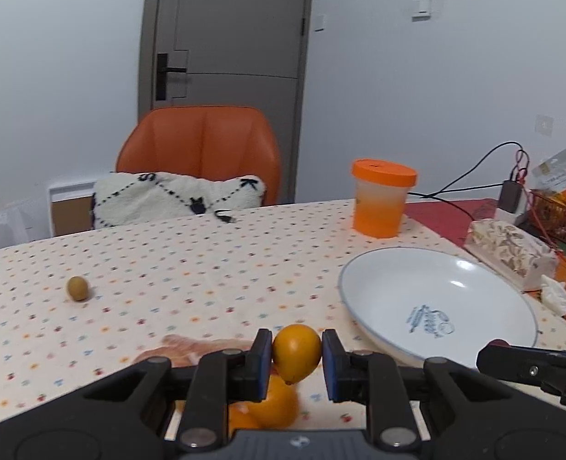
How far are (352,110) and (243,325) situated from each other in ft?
4.463

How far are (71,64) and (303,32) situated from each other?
1.223 metres

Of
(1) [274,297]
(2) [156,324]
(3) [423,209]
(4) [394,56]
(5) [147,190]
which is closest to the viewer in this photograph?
(2) [156,324]

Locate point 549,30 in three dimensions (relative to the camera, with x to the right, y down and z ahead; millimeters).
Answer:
(712, -572, 598)

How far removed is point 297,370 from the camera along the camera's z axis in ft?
0.418

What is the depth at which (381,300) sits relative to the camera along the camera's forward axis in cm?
34.1

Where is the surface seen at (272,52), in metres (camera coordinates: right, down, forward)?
(-0.066, -0.954, 1.657)

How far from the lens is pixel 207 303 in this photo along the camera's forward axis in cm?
33.6

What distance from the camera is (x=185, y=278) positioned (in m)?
0.376

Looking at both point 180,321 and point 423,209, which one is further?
point 423,209

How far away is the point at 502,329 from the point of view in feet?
0.934

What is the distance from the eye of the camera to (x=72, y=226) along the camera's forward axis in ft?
4.686

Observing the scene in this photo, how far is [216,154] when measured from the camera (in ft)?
3.198

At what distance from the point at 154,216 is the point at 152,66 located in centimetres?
100.9

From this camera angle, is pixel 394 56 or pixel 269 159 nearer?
pixel 269 159

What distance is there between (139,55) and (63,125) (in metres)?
0.486

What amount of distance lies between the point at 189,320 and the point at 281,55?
1.722m

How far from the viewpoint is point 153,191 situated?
833 millimetres

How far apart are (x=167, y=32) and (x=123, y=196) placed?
3.449 ft

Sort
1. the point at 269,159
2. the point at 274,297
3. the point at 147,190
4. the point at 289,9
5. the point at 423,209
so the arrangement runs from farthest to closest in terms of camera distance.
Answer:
the point at 289,9, the point at 269,159, the point at 147,190, the point at 423,209, the point at 274,297

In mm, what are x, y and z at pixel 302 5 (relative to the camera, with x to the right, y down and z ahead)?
(89, -1259, 1609)

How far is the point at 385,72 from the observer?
123.6 centimetres

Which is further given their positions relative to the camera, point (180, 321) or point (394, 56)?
point (394, 56)
